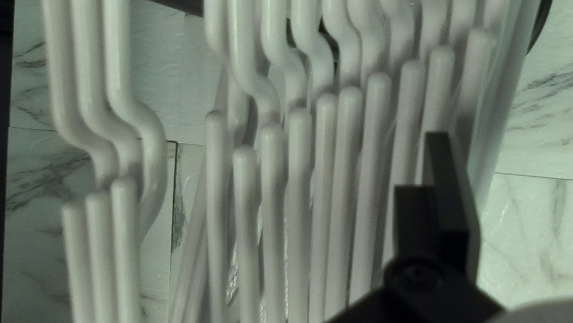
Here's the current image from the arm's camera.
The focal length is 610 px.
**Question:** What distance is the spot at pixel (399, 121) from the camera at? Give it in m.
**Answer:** 0.17 m from the camera.

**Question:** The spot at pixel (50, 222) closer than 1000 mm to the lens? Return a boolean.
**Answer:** true

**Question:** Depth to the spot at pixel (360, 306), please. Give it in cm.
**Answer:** About 11 cm.

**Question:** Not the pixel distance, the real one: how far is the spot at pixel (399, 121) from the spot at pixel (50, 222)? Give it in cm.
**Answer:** 40 cm or so.

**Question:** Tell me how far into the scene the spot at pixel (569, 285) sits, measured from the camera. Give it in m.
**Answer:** Depth: 0.34 m.

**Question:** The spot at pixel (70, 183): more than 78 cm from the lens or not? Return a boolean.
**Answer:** false

